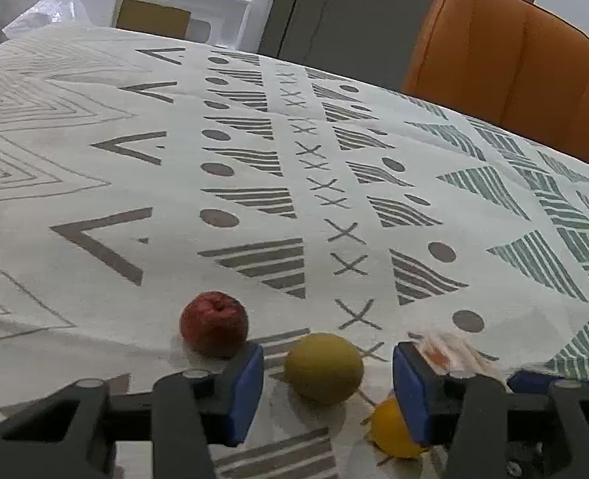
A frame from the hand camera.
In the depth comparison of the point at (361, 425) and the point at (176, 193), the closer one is the point at (361, 425).
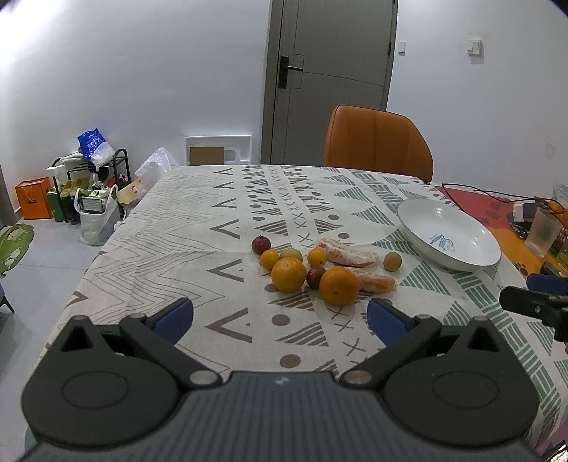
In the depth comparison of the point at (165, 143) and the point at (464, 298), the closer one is the point at (464, 298).
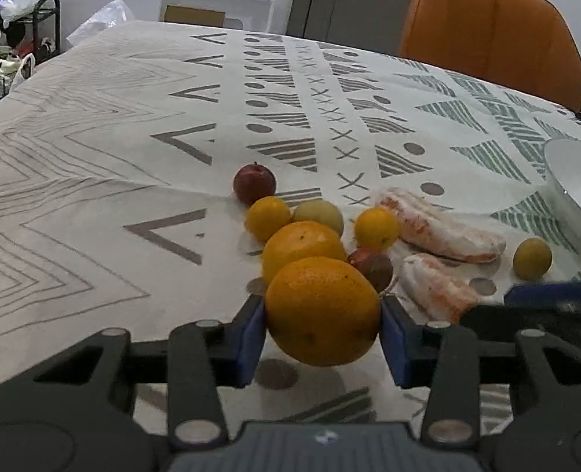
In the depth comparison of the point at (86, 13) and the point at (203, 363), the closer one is the point at (203, 363).
